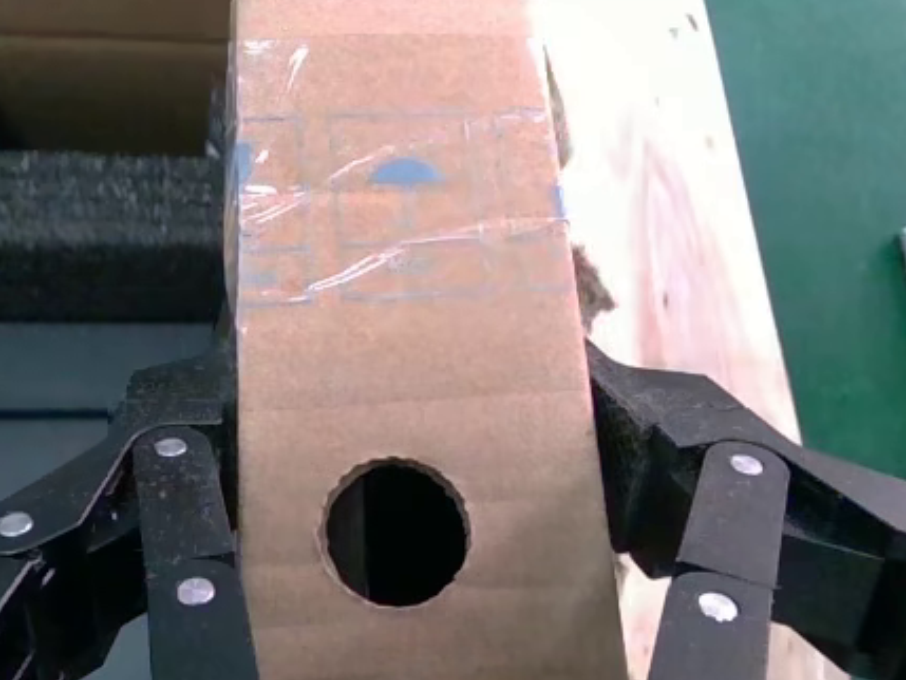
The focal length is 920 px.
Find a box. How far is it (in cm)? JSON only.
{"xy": [467, 404], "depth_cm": 12.8}
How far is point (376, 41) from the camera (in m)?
0.146
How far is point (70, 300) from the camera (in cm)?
36.7
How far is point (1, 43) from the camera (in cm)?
35.0
